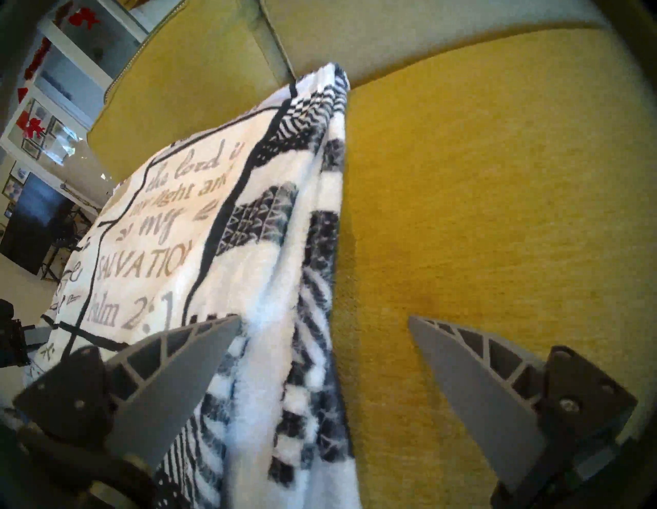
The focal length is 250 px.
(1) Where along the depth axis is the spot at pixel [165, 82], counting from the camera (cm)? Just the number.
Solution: 41.5
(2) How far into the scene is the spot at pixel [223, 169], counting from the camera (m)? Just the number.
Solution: 0.278
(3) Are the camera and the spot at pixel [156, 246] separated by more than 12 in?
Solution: no
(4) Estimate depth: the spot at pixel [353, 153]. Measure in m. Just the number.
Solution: 0.206
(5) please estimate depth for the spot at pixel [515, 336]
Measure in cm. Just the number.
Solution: 9.1
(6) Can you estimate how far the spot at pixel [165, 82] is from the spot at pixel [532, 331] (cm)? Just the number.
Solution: 62.2
